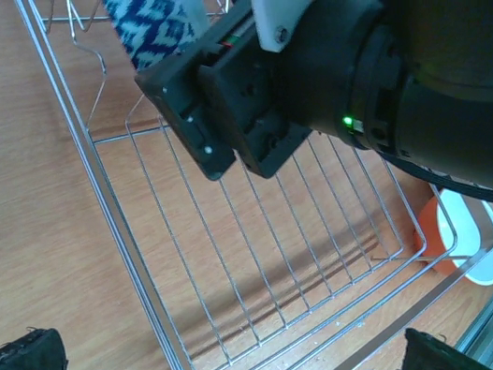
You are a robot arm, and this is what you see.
Would the test x > width / 2 evaluate to true for the bowl seen at (488, 271)? Yes.
Which vertical edge of the frame is the closest one to the bowl seen at (488, 271), right or left? Right.
